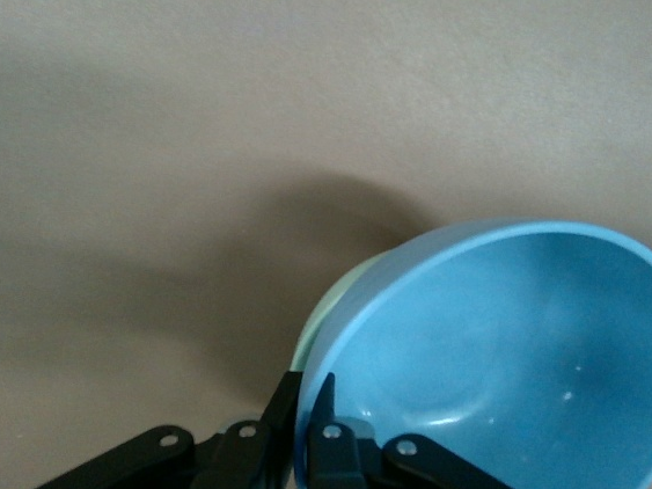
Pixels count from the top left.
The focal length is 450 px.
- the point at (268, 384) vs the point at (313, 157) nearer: The point at (313, 157)
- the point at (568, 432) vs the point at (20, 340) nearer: The point at (568, 432)
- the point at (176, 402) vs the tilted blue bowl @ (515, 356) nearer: The tilted blue bowl @ (515, 356)
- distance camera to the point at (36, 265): 20.7 centimeters
